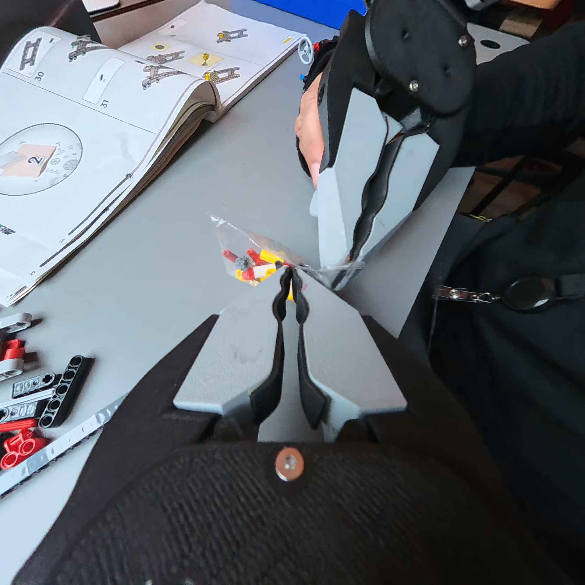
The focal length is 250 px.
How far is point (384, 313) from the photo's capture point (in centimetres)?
18.5

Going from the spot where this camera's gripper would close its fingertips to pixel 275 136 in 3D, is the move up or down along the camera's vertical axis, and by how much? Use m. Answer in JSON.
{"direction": "up", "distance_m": 0.159}

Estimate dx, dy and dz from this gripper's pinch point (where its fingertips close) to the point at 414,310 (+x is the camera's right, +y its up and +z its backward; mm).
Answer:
(153, -37, -155)

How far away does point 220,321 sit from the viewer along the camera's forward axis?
9.2 cm

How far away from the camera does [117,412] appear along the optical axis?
63mm

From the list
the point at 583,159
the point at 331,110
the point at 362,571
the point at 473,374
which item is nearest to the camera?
the point at 362,571

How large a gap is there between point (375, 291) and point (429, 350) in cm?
14.9

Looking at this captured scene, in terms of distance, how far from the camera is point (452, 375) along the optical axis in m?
0.26

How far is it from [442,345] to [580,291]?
121 mm

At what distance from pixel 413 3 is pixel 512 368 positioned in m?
0.25

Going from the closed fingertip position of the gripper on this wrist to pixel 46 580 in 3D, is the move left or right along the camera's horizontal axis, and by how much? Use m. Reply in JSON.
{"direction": "left", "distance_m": 0.039}

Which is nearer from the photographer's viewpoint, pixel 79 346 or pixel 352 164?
pixel 352 164

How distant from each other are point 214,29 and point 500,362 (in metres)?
0.58

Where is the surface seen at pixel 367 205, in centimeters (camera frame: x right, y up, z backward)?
(4.6, 5.4, -15.0)

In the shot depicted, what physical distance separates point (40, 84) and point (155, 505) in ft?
1.26

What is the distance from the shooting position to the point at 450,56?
13.4 cm

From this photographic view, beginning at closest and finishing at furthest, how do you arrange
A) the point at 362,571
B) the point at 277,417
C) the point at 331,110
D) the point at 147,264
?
1. the point at 362,571
2. the point at 331,110
3. the point at 277,417
4. the point at 147,264

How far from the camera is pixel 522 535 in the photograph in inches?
1.72

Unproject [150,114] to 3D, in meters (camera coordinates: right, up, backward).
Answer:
(-0.134, 0.168, -0.231)

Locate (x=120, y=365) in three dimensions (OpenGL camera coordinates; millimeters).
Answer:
(-109, -46, -156)

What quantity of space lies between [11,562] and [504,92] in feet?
1.51

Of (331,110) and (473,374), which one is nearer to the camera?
(331,110)

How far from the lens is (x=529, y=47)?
0.22m

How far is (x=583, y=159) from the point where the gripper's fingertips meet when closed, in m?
0.42

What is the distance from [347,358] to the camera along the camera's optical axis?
7.8cm

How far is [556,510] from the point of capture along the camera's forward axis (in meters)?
0.19

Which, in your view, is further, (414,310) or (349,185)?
(414,310)
